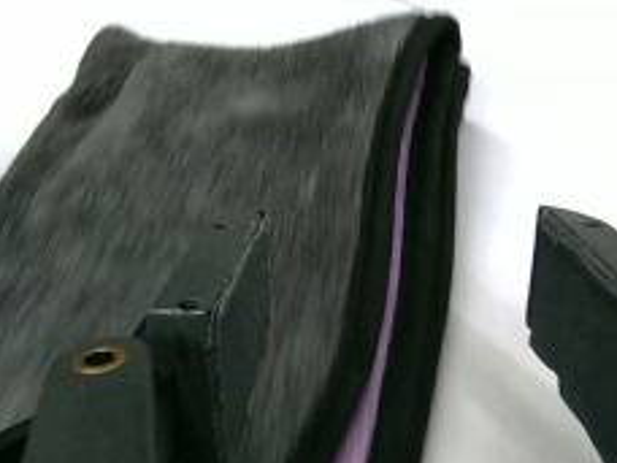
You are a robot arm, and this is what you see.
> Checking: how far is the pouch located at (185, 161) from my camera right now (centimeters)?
18.5 centimeters
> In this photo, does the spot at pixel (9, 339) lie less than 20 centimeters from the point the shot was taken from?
Yep
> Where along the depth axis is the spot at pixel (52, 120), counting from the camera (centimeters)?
21.3 centimeters
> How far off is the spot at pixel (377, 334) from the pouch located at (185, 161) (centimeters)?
9.2 centimeters
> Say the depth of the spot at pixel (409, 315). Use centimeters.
13.1 centimeters
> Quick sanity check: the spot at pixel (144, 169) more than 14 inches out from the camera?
Nope
